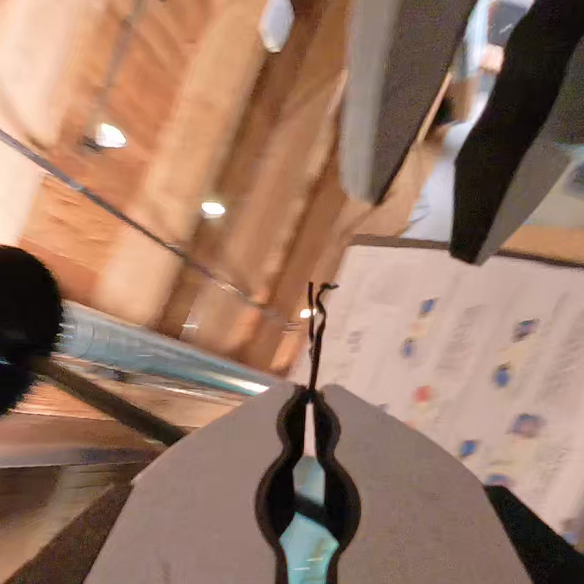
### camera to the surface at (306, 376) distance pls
77 cm, roughly.

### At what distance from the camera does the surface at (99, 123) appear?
The depth is 362 cm.

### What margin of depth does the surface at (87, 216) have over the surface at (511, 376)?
Approximately 316 cm.

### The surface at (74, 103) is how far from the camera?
Its depth is about 343 cm.

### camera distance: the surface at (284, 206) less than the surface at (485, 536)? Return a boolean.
false

